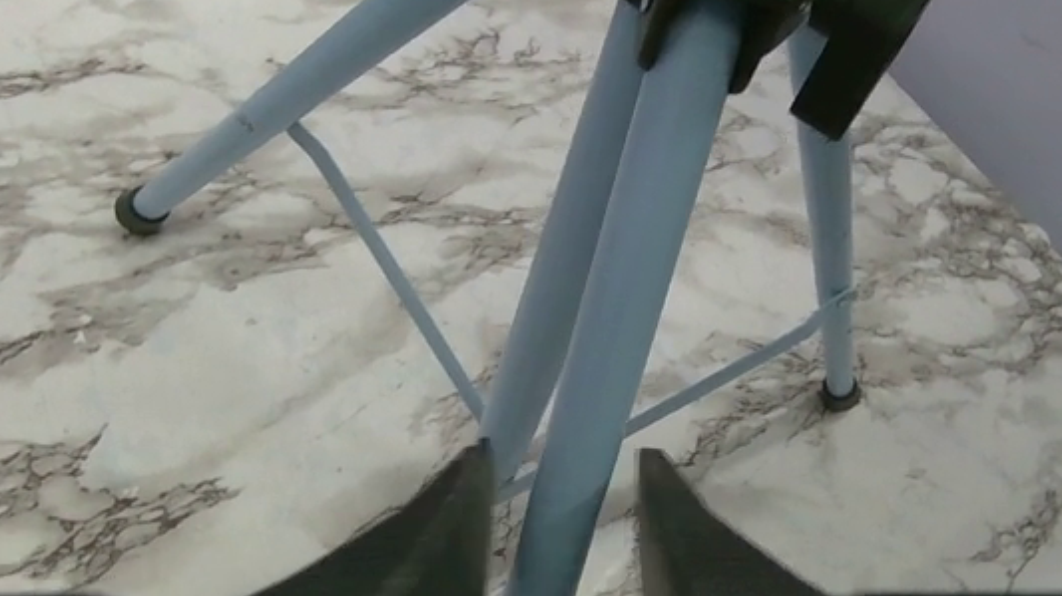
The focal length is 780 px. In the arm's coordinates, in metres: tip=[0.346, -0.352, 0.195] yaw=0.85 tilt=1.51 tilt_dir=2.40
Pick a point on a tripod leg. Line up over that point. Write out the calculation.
Tripod leg: pixel (684, 88)
Where the gripper would land: (565, 465)
Error right in the image ~ 0.000 m
Error up in the image ~ 0.028 m
Image right, in the arm's axes = (cos(yaw), sin(yaw)) = (cos(0.85), sin(0.85)) = (0.660, 0.751)
Image up, in the arm's axes = (-sin(yaw), cos(yaw)) = (-0.751, 0.660)
Move = error right * image right + error up * image up = 0.000 * (0.660, 0.751) + 0.028 * (-0.751, 0.660) = (-0.021, 0.018) m
Target = tip + move = (0.346, -0.352) + (-0.021, 0.018) = (0.325, -0.334) m
Length of the move = sqrt((-0.021)**2 + 0.018**2) = 0.028 m
Already lined up (within 0.02 m)? 0.028 >= 0.02, so no
